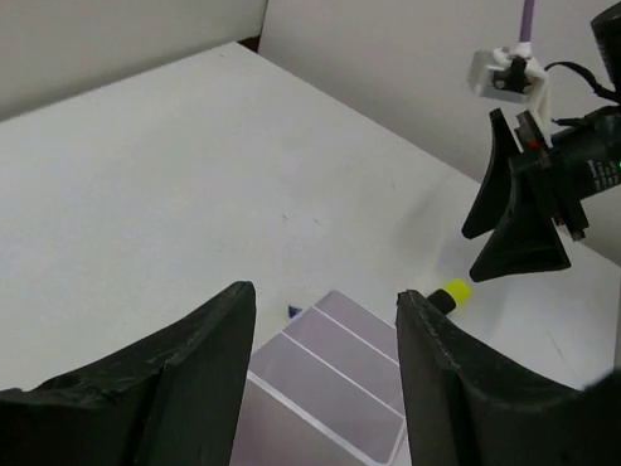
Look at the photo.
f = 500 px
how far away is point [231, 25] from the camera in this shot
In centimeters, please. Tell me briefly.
79.7 centimetres from the camera.
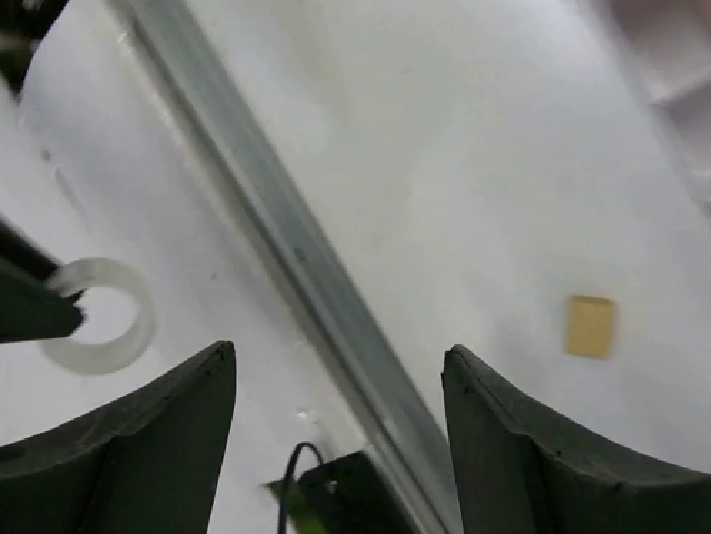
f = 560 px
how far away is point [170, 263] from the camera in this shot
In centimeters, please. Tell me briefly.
45.7 centimetres from the camera.
